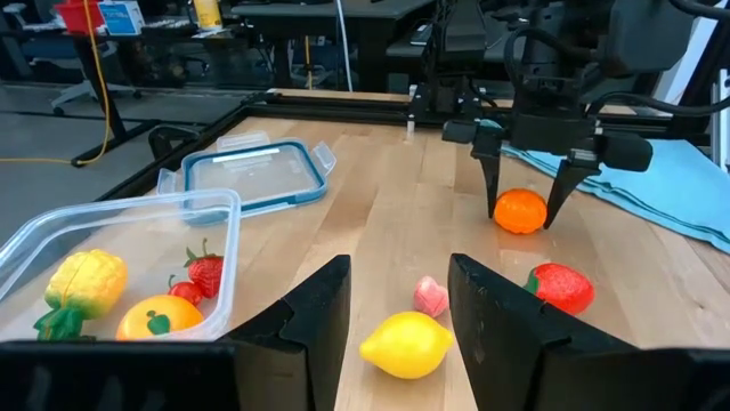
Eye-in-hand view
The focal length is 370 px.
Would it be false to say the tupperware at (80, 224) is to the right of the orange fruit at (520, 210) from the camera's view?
yes

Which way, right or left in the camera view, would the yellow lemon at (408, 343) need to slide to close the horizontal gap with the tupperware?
left

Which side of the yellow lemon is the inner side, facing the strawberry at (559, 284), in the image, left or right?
right

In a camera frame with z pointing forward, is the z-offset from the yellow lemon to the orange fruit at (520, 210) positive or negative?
positive

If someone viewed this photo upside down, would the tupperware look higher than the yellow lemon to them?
no

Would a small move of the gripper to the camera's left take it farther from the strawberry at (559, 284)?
yes

